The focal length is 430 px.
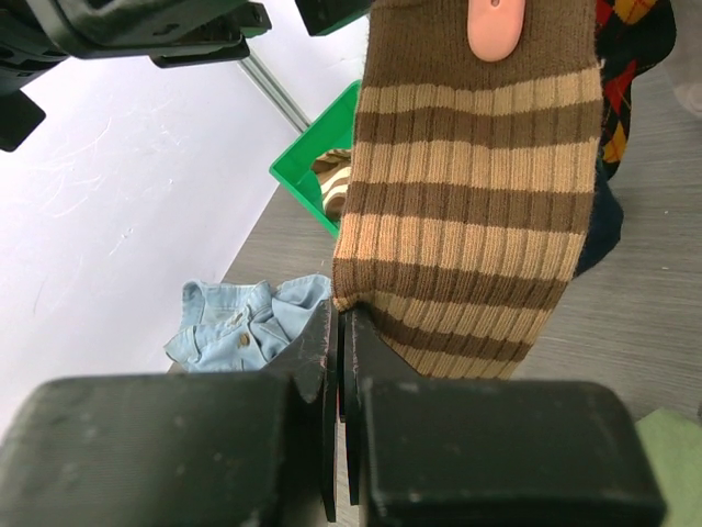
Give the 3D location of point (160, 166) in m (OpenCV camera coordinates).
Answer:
(-0.354, -0.178, 0.788)

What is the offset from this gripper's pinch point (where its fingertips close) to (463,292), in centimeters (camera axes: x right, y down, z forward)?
(3.5, -0.9, -2.6)

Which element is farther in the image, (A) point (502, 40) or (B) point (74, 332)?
(B) point (74, 332)

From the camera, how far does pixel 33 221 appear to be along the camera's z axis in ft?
2.171

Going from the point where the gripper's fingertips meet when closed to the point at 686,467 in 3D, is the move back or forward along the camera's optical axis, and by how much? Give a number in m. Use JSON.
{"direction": "forward", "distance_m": 0.112}

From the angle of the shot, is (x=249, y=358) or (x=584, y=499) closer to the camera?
(x=584, y=499)

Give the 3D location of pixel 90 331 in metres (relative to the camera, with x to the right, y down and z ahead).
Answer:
(-0.451, 0.117, 0.732)

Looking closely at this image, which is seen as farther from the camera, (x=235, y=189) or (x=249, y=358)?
(x=235, y=189)

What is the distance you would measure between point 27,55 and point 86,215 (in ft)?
2.203

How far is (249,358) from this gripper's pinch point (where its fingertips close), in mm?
460

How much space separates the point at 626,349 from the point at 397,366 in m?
0.370

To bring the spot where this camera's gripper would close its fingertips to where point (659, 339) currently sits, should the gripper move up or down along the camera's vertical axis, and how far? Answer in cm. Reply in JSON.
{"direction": "down", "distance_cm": 4.7}

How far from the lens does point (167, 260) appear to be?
2.666ft

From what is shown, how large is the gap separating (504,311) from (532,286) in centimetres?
1.1

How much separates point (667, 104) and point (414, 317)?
524 mm

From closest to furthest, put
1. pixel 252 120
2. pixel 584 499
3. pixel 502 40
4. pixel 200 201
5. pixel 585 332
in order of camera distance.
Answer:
pixel 584 499, pixel 502 40, pixel 585 332, pixel 200 201, pixel 252 120

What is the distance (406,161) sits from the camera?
4.74 inches

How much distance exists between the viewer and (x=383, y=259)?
4.74 inches

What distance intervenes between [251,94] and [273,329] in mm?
566

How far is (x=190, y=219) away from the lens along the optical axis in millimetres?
838

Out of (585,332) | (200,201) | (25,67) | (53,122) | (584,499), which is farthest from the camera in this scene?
(200,201)

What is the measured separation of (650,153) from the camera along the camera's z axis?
1.509 feet

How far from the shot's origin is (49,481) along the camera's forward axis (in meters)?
0.030

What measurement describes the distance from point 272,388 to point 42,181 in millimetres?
803

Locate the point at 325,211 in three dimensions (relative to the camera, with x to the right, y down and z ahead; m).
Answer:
(-0.046, -0.086, 0.716)

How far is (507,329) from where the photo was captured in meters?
0.131

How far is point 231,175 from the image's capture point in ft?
2.917
